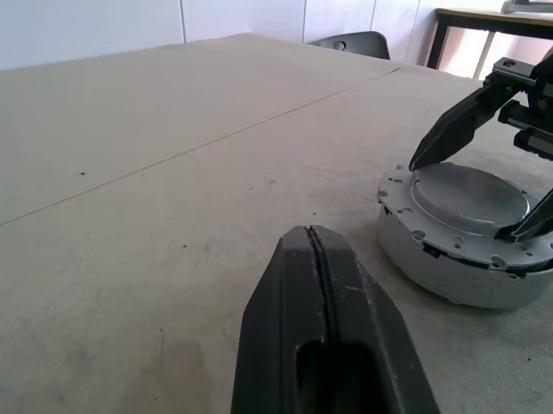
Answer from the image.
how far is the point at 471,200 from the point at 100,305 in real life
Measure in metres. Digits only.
0.194
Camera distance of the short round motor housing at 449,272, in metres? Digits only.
0.161
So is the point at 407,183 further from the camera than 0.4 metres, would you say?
no
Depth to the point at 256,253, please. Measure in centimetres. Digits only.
19.1
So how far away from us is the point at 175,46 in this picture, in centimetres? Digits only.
63.1
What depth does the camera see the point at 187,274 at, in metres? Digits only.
0.176
